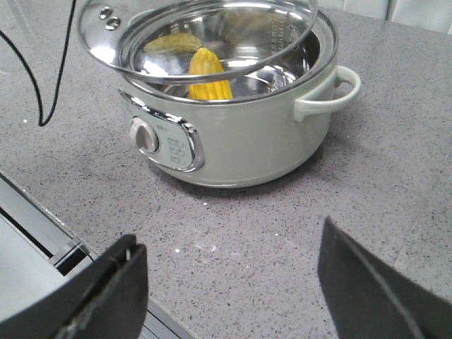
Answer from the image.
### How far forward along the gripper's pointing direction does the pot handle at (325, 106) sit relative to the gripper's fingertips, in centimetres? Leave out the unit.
20.7

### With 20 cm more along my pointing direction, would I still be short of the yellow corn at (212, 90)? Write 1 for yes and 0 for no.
1

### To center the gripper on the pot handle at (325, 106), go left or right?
right

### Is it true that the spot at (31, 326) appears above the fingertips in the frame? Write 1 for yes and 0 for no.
0

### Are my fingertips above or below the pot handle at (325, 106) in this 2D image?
below

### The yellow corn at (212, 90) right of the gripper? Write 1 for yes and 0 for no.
0

